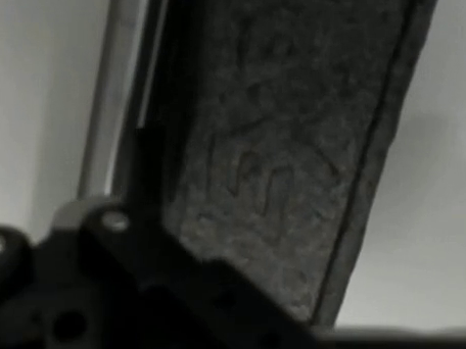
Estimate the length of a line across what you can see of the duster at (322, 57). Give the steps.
Actual size ≈ 5.5 cm
Opposite edges: (167, 7), (408, 85)
Apparent size = √((408 - 167)² + (85 - 7)²) = 253 px
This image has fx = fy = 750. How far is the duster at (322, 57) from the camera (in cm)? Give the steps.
Depth = focal length × actual size / apparent size = 750 × 5.5 / 253 = 16.3 cm
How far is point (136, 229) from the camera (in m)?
0.117
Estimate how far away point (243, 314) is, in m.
0.091
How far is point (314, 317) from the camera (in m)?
0.184
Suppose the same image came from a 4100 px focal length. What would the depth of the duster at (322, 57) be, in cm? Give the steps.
Depth = focal length × actual size / apparent size = 4100 × 5.5 / 253 = 89.1 cm
